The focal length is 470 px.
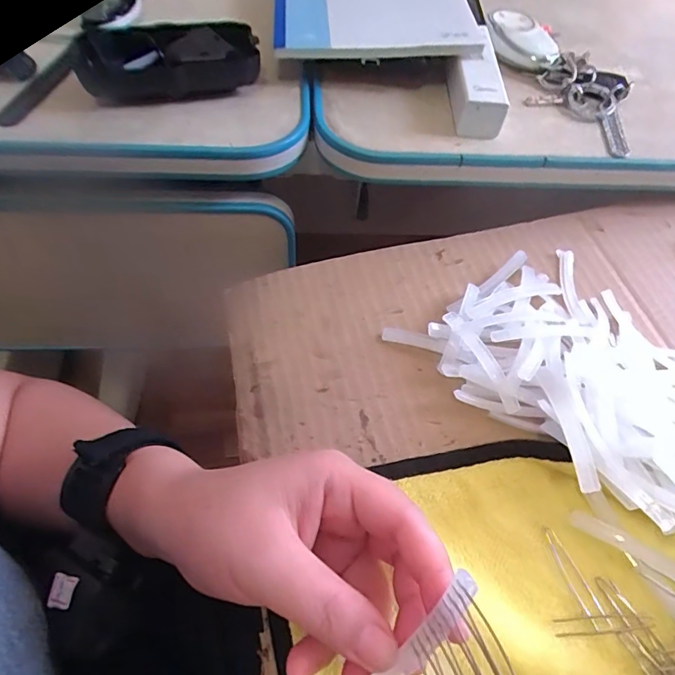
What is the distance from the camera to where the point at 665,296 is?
0.306 m

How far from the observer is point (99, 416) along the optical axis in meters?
0.300

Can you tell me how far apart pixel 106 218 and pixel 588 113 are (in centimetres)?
35.6

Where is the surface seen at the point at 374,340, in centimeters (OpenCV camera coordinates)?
(2.3, 0.2, 29.0)

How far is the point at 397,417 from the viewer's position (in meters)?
0.262

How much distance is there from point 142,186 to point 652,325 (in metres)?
0.341

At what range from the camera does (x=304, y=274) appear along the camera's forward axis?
0.322 metres

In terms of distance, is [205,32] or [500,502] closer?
[500,502]

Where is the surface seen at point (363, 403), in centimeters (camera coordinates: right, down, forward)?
(1.5, 3.7, 26.6)

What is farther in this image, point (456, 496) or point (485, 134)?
point (485, 134)

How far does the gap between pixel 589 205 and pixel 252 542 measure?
12.90 inches

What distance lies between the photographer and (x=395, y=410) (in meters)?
0.265

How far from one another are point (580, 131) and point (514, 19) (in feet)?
0.382

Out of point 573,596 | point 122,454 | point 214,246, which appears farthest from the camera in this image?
point 214,246

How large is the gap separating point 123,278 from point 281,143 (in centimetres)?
18.7

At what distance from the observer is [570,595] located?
21.1 cm

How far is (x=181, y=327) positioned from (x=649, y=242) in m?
0.394

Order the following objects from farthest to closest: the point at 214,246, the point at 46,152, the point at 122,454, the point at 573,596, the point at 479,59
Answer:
the point at 214,246
the point at 479,59
the point at 46,152
the point at 122,454
the point at 573,596

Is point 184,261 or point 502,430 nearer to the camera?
point 502,430

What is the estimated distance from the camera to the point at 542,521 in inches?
8.99

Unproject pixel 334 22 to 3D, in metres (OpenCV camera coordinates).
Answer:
(-0.003, -0.349, 0.522)

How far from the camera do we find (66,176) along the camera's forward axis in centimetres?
30.0

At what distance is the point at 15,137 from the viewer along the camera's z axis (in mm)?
284
